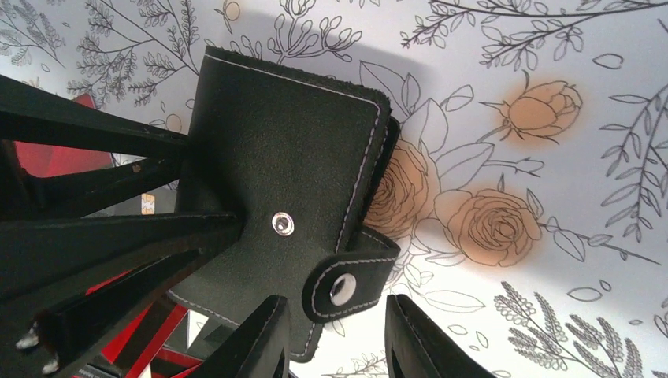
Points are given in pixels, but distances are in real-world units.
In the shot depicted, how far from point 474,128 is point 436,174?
19 mm

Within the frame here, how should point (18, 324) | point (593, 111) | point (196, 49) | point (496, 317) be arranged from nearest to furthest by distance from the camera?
point (18, 324) → point (593, 111) → point (496, 317) → point (196, 49)

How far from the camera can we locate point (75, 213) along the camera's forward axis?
129 millimetres

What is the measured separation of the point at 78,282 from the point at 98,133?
2.13 inches

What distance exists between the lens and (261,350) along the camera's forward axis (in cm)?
6.7

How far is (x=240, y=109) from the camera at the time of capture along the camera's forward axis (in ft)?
0.375

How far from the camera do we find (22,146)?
18.9cm

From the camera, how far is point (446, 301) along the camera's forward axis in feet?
0.403

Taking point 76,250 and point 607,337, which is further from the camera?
point 607,337

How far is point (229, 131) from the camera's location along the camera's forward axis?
0.390 ft

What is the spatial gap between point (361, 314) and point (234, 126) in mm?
87

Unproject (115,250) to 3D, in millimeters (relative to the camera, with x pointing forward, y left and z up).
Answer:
(87, 57, -15)

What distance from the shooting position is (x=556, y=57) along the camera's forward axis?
0.098 metres

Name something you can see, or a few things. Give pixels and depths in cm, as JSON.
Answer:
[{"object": "strap", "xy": [350, 276], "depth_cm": 9.9}]

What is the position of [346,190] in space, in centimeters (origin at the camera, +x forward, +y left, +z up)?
(10.8, -0.4, 0.1)

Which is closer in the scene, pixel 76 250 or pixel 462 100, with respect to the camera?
pixel 76 250

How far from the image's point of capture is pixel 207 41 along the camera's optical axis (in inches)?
5.40

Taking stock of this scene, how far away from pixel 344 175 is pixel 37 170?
0.622 feet
